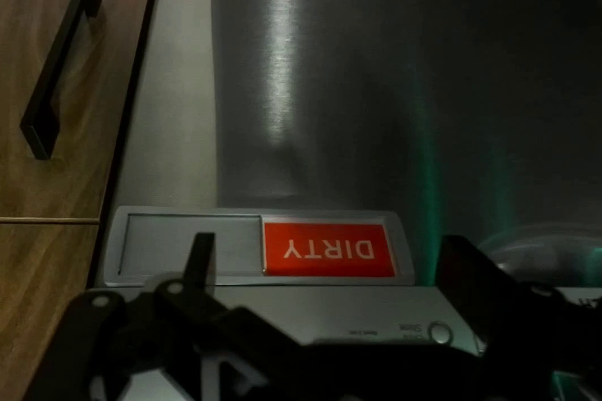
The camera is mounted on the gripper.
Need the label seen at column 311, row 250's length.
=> ~7.6 cm
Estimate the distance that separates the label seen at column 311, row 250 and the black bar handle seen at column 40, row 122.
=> ~20.4 cm
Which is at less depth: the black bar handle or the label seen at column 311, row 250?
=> The label
